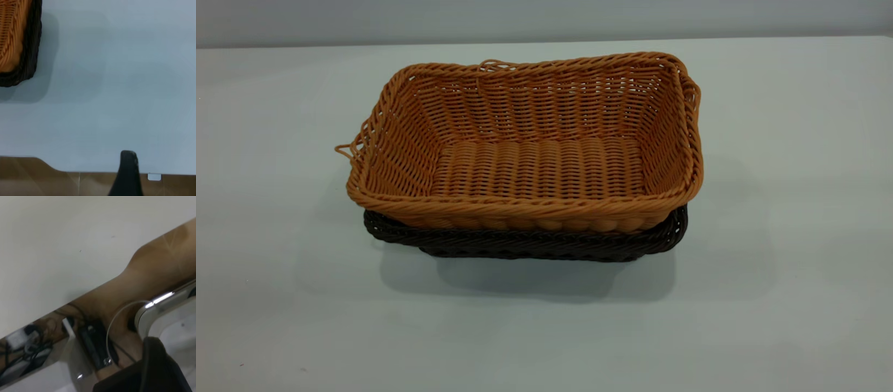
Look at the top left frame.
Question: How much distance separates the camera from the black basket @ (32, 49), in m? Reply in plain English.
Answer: The black basket @ (32, 49) lies at roughly 0.403 metres from the camera.

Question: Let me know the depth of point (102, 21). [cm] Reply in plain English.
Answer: Looking through the camera, point (102, 21) is about 49.8 centimetres away.

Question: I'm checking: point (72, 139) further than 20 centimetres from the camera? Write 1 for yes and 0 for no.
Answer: 1

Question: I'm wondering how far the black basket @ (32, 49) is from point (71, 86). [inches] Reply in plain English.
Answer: The distance from point (71, 86) to the black basket @ (32, 49) is 4.0 inches.

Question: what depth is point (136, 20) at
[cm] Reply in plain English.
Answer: Along the camera's viewing axis, point (136, 20) is 49.4 centimetres out.

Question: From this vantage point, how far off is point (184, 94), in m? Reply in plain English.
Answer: The z-distance from the camera to point (184, 94) is 0.449 metres.

